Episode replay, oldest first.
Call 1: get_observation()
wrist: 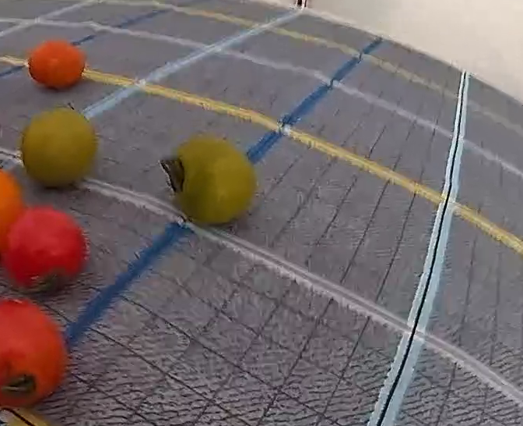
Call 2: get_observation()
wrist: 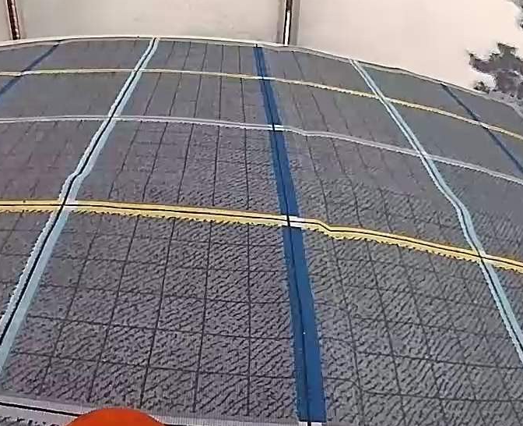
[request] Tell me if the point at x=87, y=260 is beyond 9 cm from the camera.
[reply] Yes.
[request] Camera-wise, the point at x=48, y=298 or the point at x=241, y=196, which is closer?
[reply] The point at x=48, y=298.
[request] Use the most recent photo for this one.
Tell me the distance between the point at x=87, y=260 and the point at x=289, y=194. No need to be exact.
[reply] Just about 11 cm.
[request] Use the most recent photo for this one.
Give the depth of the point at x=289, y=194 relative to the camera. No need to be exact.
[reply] Roughly 24 cm.
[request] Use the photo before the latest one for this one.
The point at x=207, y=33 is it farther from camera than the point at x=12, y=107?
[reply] Yes.
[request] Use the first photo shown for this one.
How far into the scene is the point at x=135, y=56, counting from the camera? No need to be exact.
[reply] Estimated at 36 cm.
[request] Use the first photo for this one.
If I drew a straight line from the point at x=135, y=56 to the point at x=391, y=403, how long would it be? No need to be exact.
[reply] Roughly 32 cm in a straight line.
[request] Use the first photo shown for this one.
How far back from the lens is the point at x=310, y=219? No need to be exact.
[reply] Somewhere near 22 cm.
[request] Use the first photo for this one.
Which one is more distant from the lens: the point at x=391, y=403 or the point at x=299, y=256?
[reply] the point at x=299, y=256
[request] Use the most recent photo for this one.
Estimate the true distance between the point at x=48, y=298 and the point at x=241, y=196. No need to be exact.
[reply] It's about 11 cm.
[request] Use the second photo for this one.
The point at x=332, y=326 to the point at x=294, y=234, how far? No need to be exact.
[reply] It's about 6 cm.
